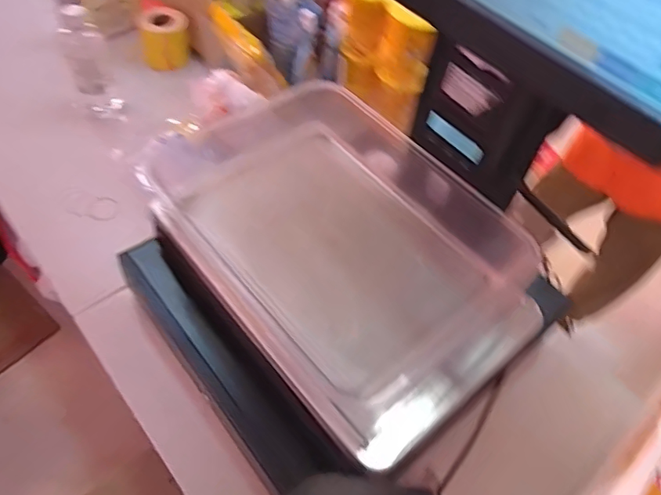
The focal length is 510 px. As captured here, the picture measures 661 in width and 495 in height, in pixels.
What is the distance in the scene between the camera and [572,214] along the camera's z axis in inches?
47.90

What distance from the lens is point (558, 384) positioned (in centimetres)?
69.4

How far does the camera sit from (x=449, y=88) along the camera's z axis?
515mm

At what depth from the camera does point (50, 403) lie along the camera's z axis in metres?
1.288

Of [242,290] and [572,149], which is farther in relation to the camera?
[572,149]

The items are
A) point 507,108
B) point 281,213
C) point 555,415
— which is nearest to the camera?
point 507,108

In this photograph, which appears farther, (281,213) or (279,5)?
(279,5)

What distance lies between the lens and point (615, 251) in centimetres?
122.1

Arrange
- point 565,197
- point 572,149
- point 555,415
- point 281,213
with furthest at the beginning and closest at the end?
point 565,197, point 572,149, point 555,415, point 281,213

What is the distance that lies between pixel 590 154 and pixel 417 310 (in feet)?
2.419

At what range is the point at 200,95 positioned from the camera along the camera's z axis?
2.711 feet

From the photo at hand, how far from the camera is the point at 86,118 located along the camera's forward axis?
2.826 feet

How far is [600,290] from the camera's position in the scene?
127.9 centimetres

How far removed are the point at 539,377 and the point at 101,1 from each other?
37.53 inches

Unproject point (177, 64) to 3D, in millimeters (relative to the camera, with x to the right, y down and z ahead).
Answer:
(-283, -339, 940)

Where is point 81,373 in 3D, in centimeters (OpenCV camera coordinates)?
(-64.8, 32.8, 131.9)

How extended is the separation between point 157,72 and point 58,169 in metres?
0.245

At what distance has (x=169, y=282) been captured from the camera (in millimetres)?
618

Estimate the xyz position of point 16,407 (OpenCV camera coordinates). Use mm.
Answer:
(-794, 405, 1283)

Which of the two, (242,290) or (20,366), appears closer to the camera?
(242,290)

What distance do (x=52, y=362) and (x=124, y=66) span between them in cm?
84.2

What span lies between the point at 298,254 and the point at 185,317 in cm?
16.6

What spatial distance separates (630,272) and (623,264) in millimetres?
25
